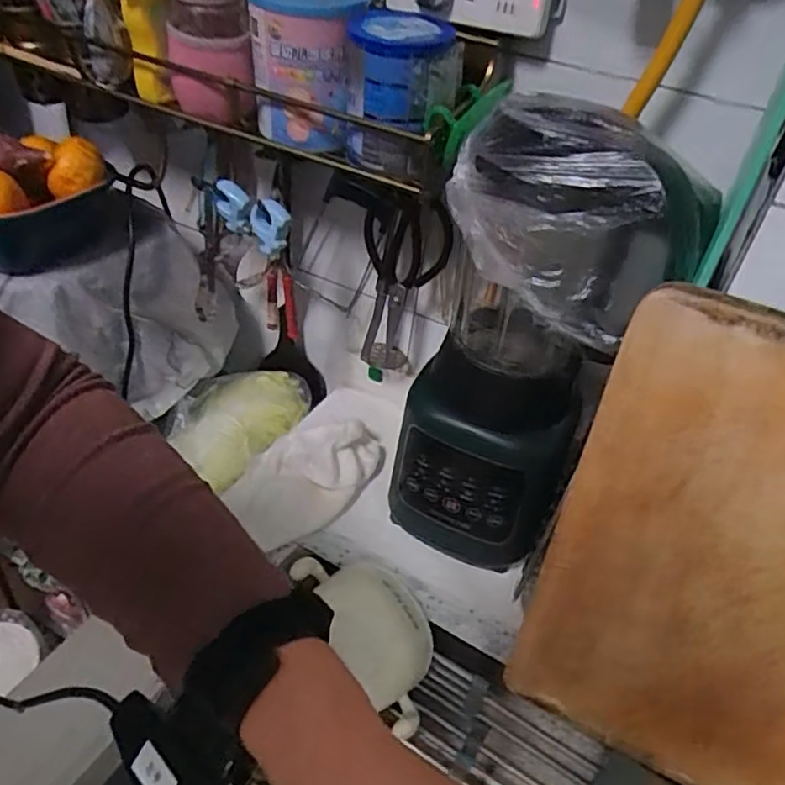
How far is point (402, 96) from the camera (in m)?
0.503
